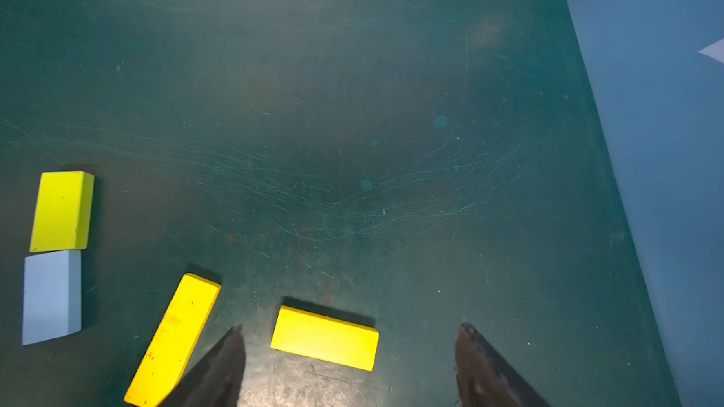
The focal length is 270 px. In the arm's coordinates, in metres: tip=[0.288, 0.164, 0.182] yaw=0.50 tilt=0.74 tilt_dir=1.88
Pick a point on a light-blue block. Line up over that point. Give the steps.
Light-blue block: at (52, 270)
Going straight down, the gripper lands at: (313, 301)
Offset right in the picture ≈ -0.209 m
Offset up in the picture ≈ 0.024 m
Picture right, in the arm's axes = (cos(yaw), sin(yaw)) = (cos(0.50), sin(0.50)) = (0.878, 0.479)
Picture up, in the arm's axes = (-sin(yaw), cos(yaw)) = (-0.479, 0.878)
Move = offset right × picture right + offset up × picture up = -0.209 × (0.878, 0.479) + 0.024 × (-0.479, 0.878) = (-0.195, -0.079) m
Goal = tip + move = (0.288, 0.164) + (-0.195, -0.079) = (0.093, 0.085) m
Distance to move = √((-0.195)² + (-0.079)²) = 0.210 m
Lined up before the move (within 0.02 m)? 0.210 ≥ 0.02, so no
